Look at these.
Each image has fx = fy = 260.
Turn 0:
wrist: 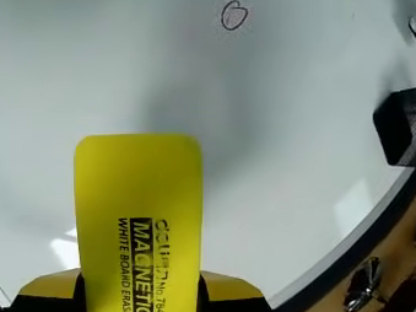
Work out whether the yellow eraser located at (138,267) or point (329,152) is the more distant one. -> Point (329,152)
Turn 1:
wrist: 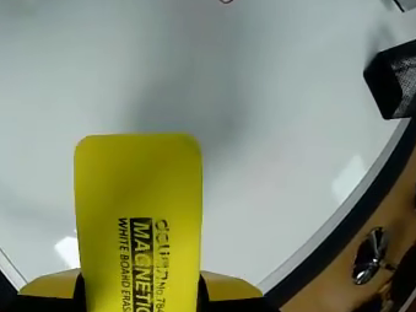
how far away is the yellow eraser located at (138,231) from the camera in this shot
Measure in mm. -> 84 millimeters
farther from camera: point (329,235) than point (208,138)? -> Yes
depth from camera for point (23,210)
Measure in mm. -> 183 millimeters
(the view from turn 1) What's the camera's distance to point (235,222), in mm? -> 235 millimeters
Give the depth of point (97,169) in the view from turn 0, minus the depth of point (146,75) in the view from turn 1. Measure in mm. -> -128 millimeters
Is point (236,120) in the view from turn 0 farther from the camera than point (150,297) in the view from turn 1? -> Yes
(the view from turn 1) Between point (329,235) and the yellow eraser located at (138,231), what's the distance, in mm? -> 258 millimeters
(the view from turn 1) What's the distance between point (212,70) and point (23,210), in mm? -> 213 millimeters
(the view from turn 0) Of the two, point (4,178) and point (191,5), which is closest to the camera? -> Point (4,178)
